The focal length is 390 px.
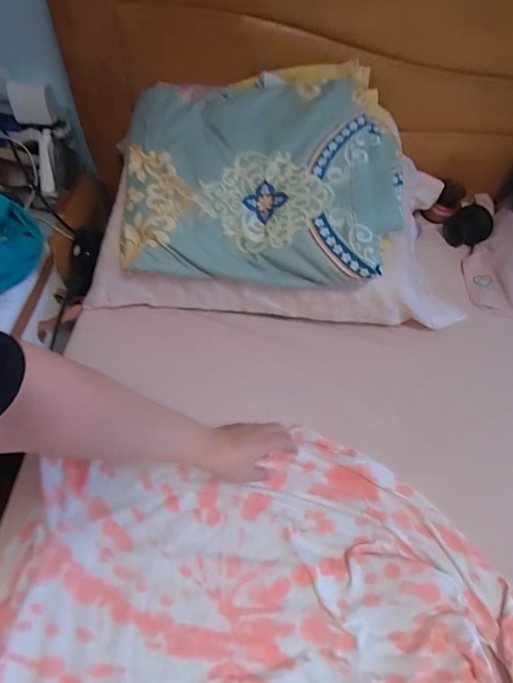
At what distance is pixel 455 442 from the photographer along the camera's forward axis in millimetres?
754

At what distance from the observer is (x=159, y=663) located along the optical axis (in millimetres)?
492

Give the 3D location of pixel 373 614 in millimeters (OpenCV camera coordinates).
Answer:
(161, 378, 534)

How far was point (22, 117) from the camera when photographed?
1.00m

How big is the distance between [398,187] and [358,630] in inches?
27.19

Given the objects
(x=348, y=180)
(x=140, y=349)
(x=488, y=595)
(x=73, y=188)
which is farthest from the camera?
(x=73, y=188)

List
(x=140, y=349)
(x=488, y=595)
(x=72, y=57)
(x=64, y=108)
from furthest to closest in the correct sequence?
(x=64, y=108) → (x=72, y=57) → (x=140, y=349) → (x=488, y=595)

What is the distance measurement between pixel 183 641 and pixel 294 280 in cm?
55.0

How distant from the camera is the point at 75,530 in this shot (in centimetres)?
54.4

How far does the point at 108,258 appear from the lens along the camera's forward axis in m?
0.70

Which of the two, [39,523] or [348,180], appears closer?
[39,523]

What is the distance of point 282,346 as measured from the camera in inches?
30.91

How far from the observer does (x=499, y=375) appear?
2.657ft

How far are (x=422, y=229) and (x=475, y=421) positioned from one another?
0.45 metres

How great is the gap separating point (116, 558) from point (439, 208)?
948 mm

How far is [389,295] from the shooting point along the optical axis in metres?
0.68

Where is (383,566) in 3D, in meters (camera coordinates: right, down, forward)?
(0.181, 0.322, 0.553)

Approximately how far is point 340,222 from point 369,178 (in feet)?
0.31

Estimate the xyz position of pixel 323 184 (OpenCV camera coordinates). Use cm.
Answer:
(11.1, -26.3, 65.3)

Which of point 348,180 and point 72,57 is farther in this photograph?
point 72,57

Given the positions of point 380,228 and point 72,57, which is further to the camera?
point 72,57

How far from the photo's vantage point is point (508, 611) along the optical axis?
52.6 cm

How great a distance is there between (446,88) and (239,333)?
0.68 m
